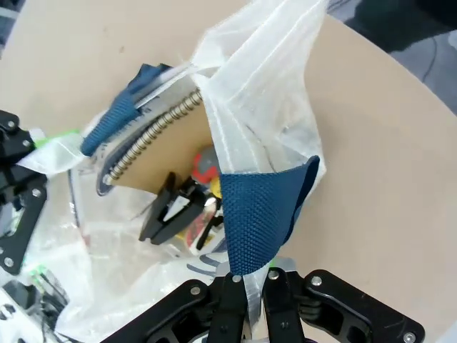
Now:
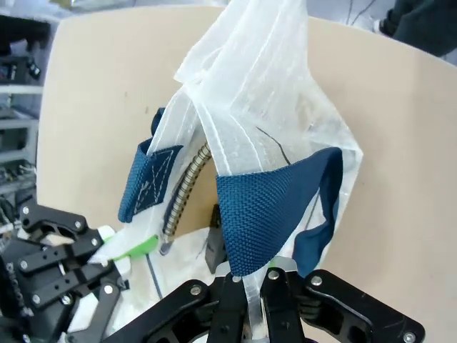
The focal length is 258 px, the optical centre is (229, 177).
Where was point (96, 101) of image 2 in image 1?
[73, 29]
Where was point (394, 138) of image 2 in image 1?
[360, 143]
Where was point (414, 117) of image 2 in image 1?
[384, 130]
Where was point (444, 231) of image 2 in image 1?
[386, 243]
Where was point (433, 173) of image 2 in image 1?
[388, 186]
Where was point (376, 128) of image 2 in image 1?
[346, 128]
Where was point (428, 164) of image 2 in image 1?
[386, 177]
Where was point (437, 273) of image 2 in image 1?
[370, 282]
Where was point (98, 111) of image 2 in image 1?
[71, 40]
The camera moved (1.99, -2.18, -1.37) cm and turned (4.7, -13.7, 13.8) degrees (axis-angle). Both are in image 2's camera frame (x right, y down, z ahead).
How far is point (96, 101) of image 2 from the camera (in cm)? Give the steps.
Same point in image 1: (73, 29)
Lens distortion: too large to triangulate
Estimated depth ≈ 44.9 cm
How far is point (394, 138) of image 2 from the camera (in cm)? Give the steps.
Same point in image 1: (360, 143)
Lens distortion: too large to triangulate
Estimated depth ≈ 29.3 cm
